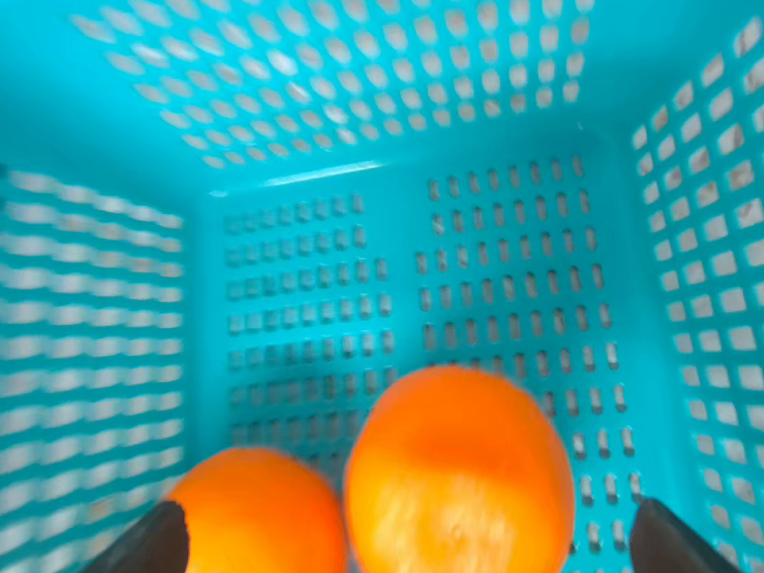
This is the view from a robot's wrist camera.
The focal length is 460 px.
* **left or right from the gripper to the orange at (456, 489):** right
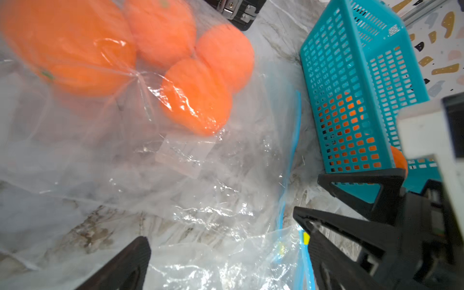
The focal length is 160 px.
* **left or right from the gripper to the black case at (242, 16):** right
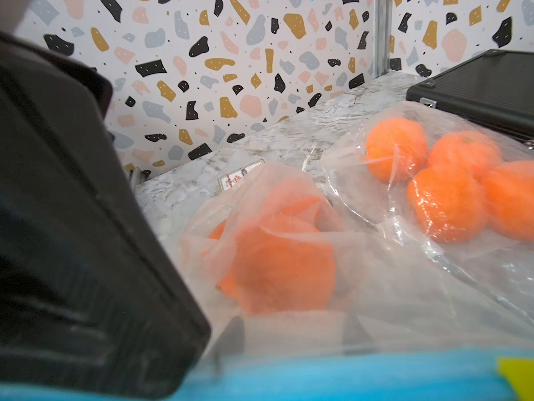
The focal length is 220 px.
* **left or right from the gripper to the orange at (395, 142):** right
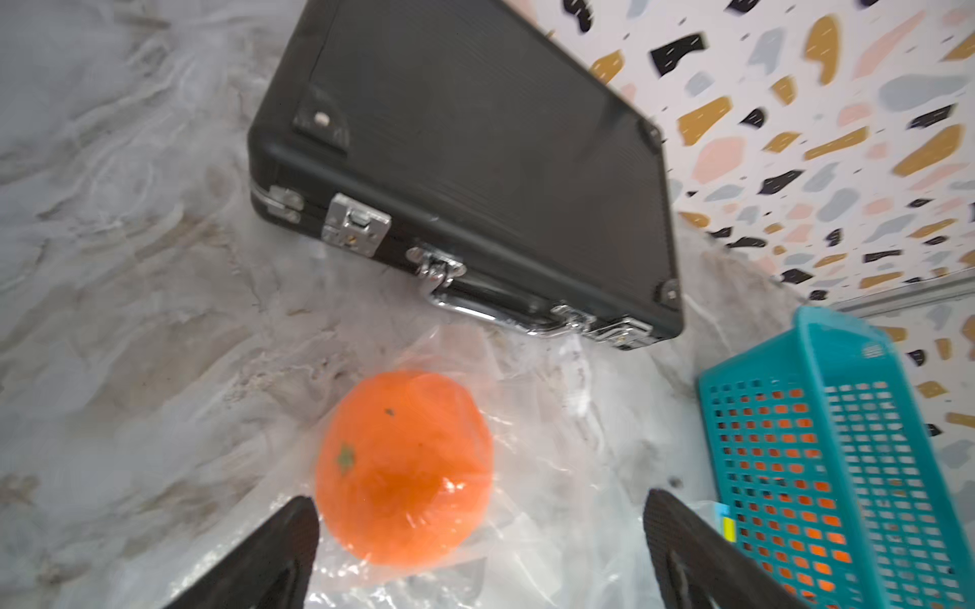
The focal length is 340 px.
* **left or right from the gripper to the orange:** left
